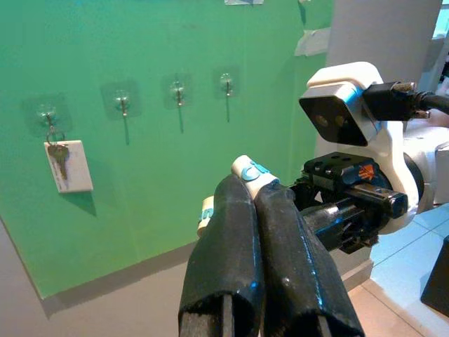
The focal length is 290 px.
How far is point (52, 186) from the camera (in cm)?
42.0
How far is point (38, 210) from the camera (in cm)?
42.3
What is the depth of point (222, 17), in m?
0.46
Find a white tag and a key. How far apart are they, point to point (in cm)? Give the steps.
White tag: at (78, 182), depth ≈ 42.4 cm
Key: at (58, 151), depth ≈ 39.8 cm
Offset in the image plane ≈ 4.7 cm
Depth offset = 42.4 − 39.8 = 2.6 cm
Straight-line distance = √(offset in the image plane² + depth offset²) = √(4.7² + 2.6²) = 5.4 cm
